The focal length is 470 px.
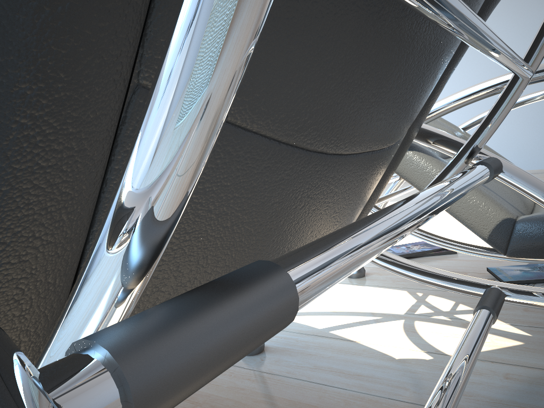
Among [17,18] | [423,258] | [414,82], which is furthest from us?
[423,258]

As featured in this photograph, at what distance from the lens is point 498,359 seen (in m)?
1.15

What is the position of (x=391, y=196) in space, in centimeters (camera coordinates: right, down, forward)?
(32, -2, 127)

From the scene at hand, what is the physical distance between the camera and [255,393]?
1109mm

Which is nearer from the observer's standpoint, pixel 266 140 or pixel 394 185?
pixel 266 140

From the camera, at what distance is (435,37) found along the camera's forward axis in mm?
402

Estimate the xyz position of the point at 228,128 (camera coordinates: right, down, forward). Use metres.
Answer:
(-0.03, -0.05, 0.29)

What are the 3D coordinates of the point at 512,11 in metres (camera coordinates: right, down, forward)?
(2.57, -2.05, 5.03)

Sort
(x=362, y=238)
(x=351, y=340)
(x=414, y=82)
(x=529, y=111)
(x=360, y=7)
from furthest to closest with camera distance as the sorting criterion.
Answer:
1. (x=529, y=111)
2. (x=351, y=340)
3. (x=414, y=82)
4. (x=360, y=7)
5. (x=362, y=238)

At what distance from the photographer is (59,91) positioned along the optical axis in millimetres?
202

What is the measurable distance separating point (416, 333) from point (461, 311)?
0.73 ft

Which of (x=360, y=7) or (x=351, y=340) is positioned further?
(x=351, y=340)

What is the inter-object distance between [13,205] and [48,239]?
32 mm

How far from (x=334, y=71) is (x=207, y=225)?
14 cm

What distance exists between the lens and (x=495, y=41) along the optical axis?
357mm

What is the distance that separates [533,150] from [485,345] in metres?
4.62

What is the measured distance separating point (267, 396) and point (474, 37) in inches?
38.3

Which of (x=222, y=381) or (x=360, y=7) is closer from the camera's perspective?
(x=360, y=7)

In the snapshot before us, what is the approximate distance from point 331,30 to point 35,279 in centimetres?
23

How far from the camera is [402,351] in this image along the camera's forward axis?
4.08ft

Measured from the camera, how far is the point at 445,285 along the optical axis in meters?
0.79

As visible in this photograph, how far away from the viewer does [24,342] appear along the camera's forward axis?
0.92ft

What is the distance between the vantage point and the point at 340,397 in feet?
3.46
